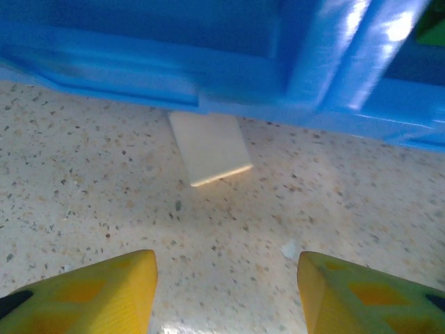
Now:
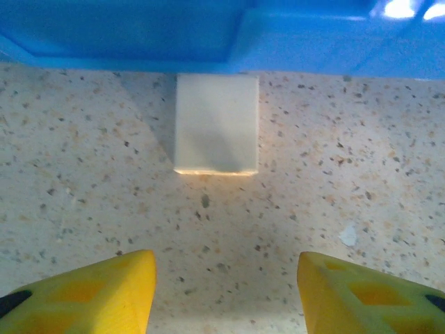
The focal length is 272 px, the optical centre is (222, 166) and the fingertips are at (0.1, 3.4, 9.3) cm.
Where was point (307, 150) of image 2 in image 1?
[266, 176]
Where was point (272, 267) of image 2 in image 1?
[223, 265]
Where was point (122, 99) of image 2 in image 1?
[125, 116]
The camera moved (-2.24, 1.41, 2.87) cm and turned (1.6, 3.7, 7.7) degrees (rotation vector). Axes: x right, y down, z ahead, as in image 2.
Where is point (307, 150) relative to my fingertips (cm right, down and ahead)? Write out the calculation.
In image 1: (266, 176)
Lens distortion: small
With the camera's turn undone = (266, 176) rotated by (-1.6, -3.7, -7.7) degrees = (250, 179)
Parallax in x = 250 - 307 = -57 px
Pixels from centre = 250 - 222 = 28 px
Depth = (focal length · move right - pixels from centre · move ahead) / parallax = (272 · (-2.24) - 28 · 2.87) / (-57) = (-609.28 - 80.36) / (-57) = -689.64 / (-57) = 12.1 cm
Right of the camera = (x - centre x) · depth / focal length = (307 - 222) · 12.1 / 272 = 3.8 cm
Down from the camera = (y - centre y) · depth / focal length = (150 - 166) · 12.1 / 272 = -0.7 cm
From the fingertips = (right, down, depth) - fingertips = (3.8, -0.7, 12.1) - (0.1, 3.4, 9.3) = (3.7, -4.1, 2.8) cm
Would closing now pinch that exact spot? no
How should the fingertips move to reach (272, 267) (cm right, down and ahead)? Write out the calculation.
In image 1: (223, 265)
Lens distortion: small
With the camera's turn undone = (223, 265) rotated by (-1.6, -3.7, -7.7) degrees = (219, 274)
Parallax in x = 219 - 272 = -53 px
Pixels from centre = 219 - 222 = -3 px
Depth = (focal length · move right - pixels from centre · move ahead) / parallax = (272 · (-2.24) - (-3) · 2.87) / (-53) = (-609.28 - (-8.61)) / (-53) = -600.67 / (-53) = 11.3 cm
Right of the camera = (x - centre x) · depth / focal length = (272 - 222) · 11.3 / 272 = 2.1 cm
Down from the camera = (y - centre y) · depth / focal length = (267 - 166) · 11.3 / 272 = 4.2 cm
From the fingertips = (right, down, depth) - fingertips = (2.1, 4.2, 11.3) - (0.1, 3.4, 9.3) = (2.0, 0.8, 2.0) cm
Would closing now pinch that exact spot? maybe
